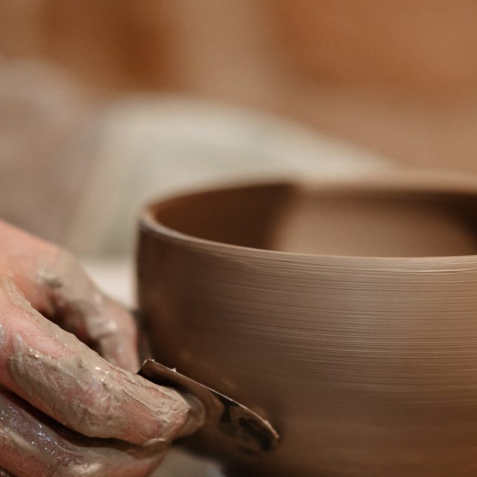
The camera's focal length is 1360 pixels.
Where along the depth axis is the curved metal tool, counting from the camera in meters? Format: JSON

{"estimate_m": 0.478}

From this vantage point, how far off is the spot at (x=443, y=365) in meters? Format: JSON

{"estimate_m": 0.450}

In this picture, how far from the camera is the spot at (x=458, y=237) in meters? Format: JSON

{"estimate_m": 0.609}

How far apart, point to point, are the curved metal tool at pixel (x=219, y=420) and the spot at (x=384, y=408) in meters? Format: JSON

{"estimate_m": 0.059}

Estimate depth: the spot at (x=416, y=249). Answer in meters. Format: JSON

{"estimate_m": 0.621}

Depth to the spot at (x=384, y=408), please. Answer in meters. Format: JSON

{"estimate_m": 0.456}

